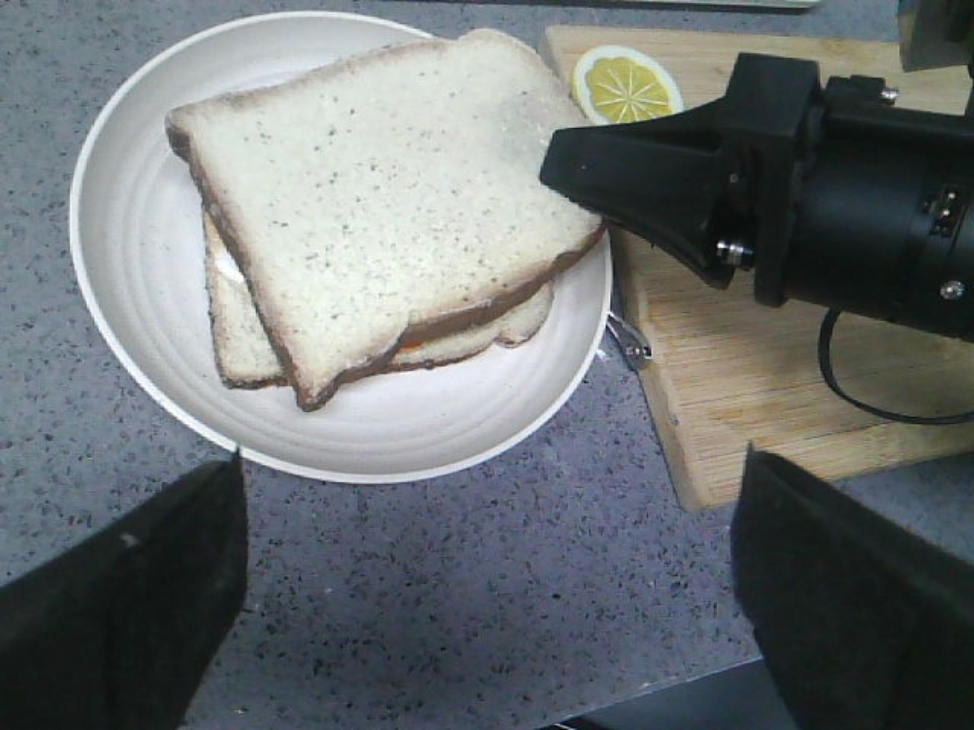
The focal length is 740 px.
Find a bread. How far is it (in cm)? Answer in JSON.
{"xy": [387, 219], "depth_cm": 25.0}
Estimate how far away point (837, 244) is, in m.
0.206
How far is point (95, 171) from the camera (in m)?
0.256
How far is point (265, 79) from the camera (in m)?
0.308
